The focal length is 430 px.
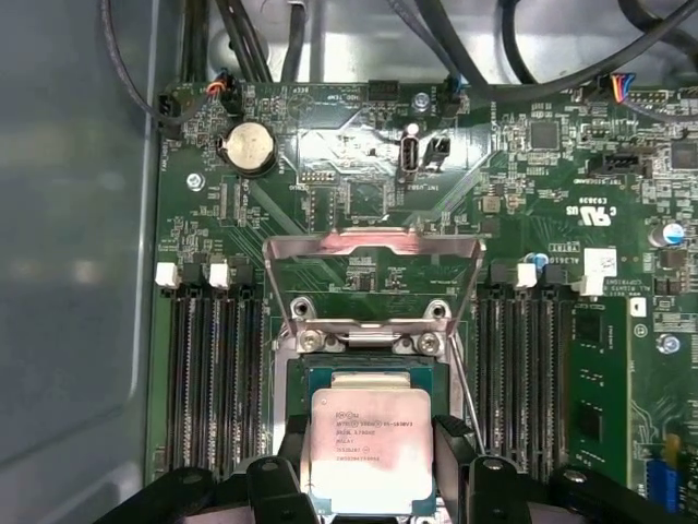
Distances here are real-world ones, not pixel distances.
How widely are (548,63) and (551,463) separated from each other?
172mm

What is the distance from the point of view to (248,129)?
0.18 metres

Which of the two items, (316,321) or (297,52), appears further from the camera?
(297,52)

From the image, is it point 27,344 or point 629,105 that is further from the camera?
point 629,105

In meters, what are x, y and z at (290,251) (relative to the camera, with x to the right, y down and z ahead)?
(-0.023, -0.006, 0.177)

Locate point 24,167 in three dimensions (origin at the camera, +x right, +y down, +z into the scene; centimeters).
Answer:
(-8.5, -2.6, 11.3)

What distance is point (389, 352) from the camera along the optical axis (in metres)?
0.17

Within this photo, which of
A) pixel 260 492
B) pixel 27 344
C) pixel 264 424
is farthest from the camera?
pixel 264 424

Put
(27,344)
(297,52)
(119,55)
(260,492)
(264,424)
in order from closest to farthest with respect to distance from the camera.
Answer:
(260,492) < (27,344) < (119,55) < (264,424) < (297,52)

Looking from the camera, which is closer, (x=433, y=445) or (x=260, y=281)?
(x=433, y=445)

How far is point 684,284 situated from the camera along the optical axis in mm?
174

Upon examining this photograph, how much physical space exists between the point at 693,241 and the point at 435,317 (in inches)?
4.34

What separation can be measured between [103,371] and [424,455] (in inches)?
4.61

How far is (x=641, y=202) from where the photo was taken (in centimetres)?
17.7

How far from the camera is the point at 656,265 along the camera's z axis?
0.575ft

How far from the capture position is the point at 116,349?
15.9 cm

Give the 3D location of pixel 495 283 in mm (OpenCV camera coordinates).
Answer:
(56, 6, 162)

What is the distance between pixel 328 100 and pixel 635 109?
0.422 ft

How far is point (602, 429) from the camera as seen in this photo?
0.15 metres

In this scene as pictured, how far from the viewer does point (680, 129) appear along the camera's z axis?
0.587ft

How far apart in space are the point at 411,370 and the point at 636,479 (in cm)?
10.2

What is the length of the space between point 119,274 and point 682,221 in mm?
224

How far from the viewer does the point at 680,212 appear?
177mm
